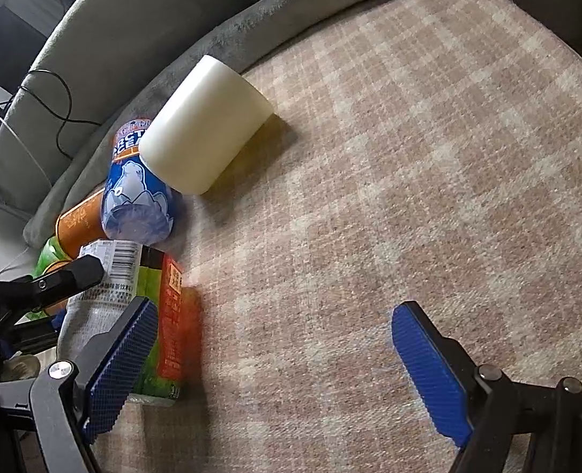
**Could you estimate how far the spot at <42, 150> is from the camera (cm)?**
Looks like 41.2 centimetres.

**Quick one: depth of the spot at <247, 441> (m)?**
I'd estimate 0.158 metres.

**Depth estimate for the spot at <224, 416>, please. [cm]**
Its depth is about 17.2 centimetres.

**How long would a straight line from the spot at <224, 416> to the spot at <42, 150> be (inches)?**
Looks like 19.6 inches.

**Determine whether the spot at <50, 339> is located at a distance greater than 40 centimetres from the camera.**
no

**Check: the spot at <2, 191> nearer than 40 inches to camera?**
yes

